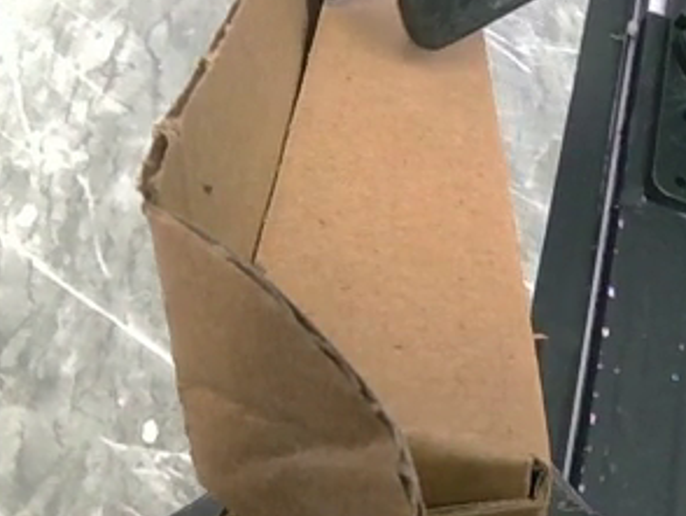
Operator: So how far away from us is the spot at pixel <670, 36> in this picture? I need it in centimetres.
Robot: 46.9 cm.
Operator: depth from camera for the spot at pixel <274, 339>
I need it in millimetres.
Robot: 74 mm.
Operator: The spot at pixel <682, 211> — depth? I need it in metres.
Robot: 0.428 m.
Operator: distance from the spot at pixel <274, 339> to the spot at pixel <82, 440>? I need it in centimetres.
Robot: 28.0 cm.
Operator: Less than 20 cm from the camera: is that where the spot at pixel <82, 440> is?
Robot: No.
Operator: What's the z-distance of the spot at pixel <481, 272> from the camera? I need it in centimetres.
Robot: 10.1 cm.
